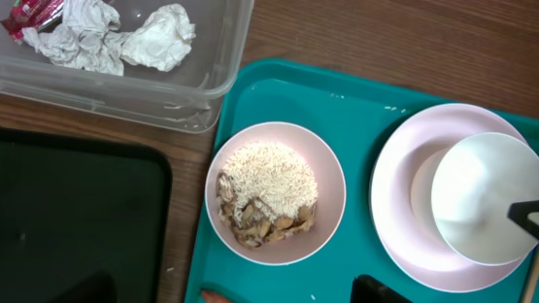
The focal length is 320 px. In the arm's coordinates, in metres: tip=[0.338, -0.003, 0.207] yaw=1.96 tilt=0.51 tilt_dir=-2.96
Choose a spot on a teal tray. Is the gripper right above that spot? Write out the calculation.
Teal tray: at (327, 101)
Going straight down, the gripper lands at: (211, 224)
Offset right in the picture ≈ 0.119 m
Offset up in the picture ≈ 0.119 m
Picture right, in the arm's axes = (cos(yaw), sin(yaw)) = (cos(1.96), sin(1.96)) = (-0.379, 0.925)
Picture up, in the arm's axes = (-sin(yaw), cos(yaw)) = (-0.925, -0.379)
Move = offset right · picture right + offset up · picture up = 0.119 · (-0.379, 0.925) + 0.119 · (-0.925, -0.379) = (-0.155, 0.065) m
New position = tip + move = (0.338, -0.003) + (-0.155, 0.065) = (0.183, 0.062) m
Length of the move = √((-0.155)² + 0.065²) = 0.168 m
Lined up (within 0.02 m)? 0.168 ≥ 0.02, so no
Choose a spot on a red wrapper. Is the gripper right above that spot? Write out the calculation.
Red wrapper: at (32, 15)
Going straight down, the gripper lands at: (211, 224)
Offset right in the picture ≈ -0.145 m
Offset up in the picture ≈ 0.169 m
Picture right, in the arm's axes = (cos(yaw), sin(yaw)) = (cos(1.96), sin(1.96)) = (-0.379, 0.925)
Picture up, in the arm's axes = (-sin(yaw), cos(yaw)) = (-0.925, -0.379)
Move = offset right · picture right + offset up · picture up = -0.145 · (-0.379, 0.925) + 0.169 · (-0.925, -0.379) = (-0.101, -0.198) m
New position = tip + move = (0.338, -0.003) + (-0.101, -0.198) = (0.237, -0.201) m
Length of the move = √((-0.101)² + (-0.198)²) = 0.222 m
Lined up (within 0.02 m)? 0.222 ≥ 0.02, so no
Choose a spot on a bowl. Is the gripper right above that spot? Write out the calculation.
Bowl: at (290, 251)
Going straight down, the gripper lands at: (211, 224)
Offset right in the picture ≈ 0.070 m
Offset up in the picture ≈ -0.024 m
Picture right, in the arm's axes = (cos(yaw), sin(yaw)) = (cos(1.96), sin(1.96)) = (-0.379, 0.925)
Picture up, in the arm's axes = (-sin(yaw), cos(yaw)) = (-0.925, -0.379)
Move = offset right · picture right + offset up · picture up = 0.070 · (-0.379, 0.925) + (-0.024) · (-0.925, -0.379) = (-0.004, 0.074) m
New position = tip + move = (0.338, -0.003) + (-0.004, 0.074) = (0.334, 0.071) m
Length of the move = √((-0.004)² + 0.074²) = 0.074 m
Lined up (within 0.02 m)? 0.074 ≥ 0.02, so no
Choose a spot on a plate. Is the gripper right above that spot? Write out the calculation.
Plate: at (446, 122)
Going straight down, the gripper lands at: (211, 224)
Offset right in the picture ≈ 0.244 m
Offset up in the picture ≈ 0.100 m
Picture right, in the arm's axes = (cos(yaw), sin(yaw)) = (cos(1.96), sin(1.96)) = (-0.379, 0.925)
Picture up, in the arm's axes = (-sin(yaw), cos(yaw)) = (-0.925, -0.379)
Move = offset right · picture right + offset up · picture up = 0.244 · (-0.379, 0.925) + 0.100 · (-0.925, -0.379) = (-0.185, 0.188) m
New position = tip + move = (0.338, -0.003) + (-0.185, 0.188) = (0.153, 0.185) m
Length of the move = √((-0.185)² + 0.188²) = 0.264 m
Lined up (within 0.02 m)? 0.264 ≥ 0.02, so no
